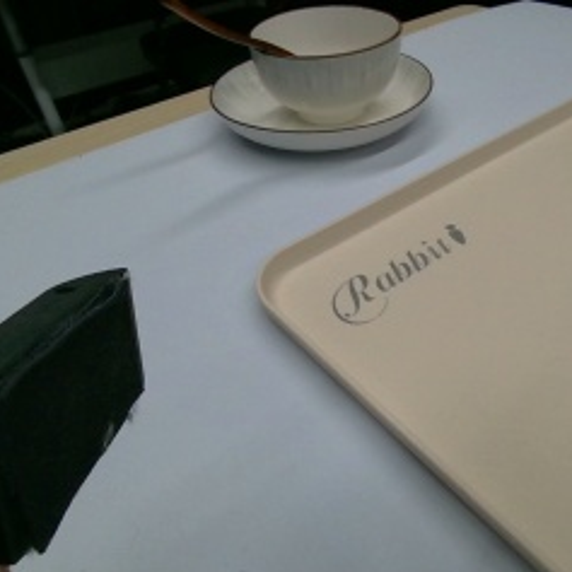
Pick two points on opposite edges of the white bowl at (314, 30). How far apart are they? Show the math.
Actual size ≈ 10.3 cm
Edge pixels: (254, 65), (397, 65)
Size in pixels = 397 - 254 = 143 px
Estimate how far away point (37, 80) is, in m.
1.438
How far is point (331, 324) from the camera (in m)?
0.266
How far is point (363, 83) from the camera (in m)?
0.376
